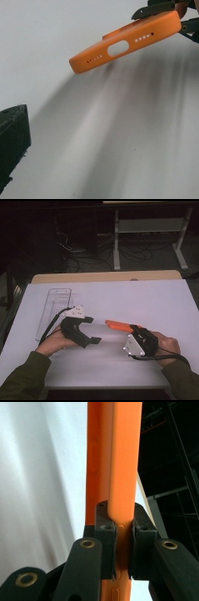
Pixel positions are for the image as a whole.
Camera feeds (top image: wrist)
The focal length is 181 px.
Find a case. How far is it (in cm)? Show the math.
Position in the image: (126, 41)
Edges: (70, 63), (178, 18)
Span in the image = sqrt((178 - 70)^2 + (63 - 18)^2) = 117 px
Actual span: about 6.6 cm
Distance from the camera = focal length * actual span / span in the image = 181 * 6.6 / 117 = 10.2 cm
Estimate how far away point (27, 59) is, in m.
0.242
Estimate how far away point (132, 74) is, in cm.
25.8
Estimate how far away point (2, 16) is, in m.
0.293
